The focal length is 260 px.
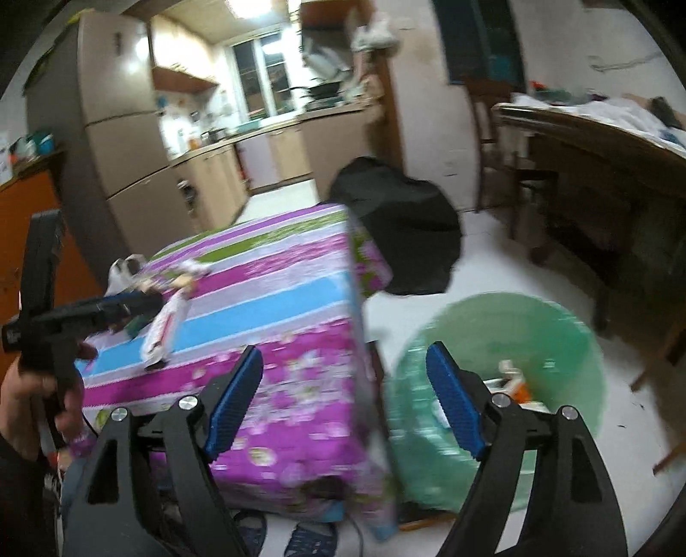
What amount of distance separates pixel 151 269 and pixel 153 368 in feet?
1.331

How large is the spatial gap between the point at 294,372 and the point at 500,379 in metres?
0.310

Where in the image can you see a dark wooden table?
(600, 172)

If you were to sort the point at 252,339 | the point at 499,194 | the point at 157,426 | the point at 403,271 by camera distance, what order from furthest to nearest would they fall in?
the point at 499,194
the point at 403,271
the point at 252,339
the point at 157,426

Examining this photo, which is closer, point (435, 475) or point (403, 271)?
point (435, 475)

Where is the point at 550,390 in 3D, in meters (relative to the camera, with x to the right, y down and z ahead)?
(0.283, 0.149, 0.259)

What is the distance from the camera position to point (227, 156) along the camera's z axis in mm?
2266

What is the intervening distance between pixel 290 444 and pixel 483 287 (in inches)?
42.08

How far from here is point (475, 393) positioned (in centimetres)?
8.0

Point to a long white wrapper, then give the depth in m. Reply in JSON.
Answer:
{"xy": [167, 326], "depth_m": 0.317}

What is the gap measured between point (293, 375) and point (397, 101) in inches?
59.15

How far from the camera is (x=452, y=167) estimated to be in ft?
4.816

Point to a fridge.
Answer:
(120,129)

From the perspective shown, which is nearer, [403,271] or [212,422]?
[212,422]

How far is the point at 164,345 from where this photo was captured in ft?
0.964

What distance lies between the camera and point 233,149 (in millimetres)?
2672

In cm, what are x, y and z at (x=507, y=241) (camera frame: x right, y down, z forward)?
(90.7, -23.6, 126.7)

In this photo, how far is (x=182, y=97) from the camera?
2.095 metres

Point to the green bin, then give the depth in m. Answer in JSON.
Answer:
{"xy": [536, 339], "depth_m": 0.293}

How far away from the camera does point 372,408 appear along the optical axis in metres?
0.268

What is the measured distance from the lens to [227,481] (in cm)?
16.3

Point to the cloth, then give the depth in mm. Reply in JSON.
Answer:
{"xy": [279, 300], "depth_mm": 347}
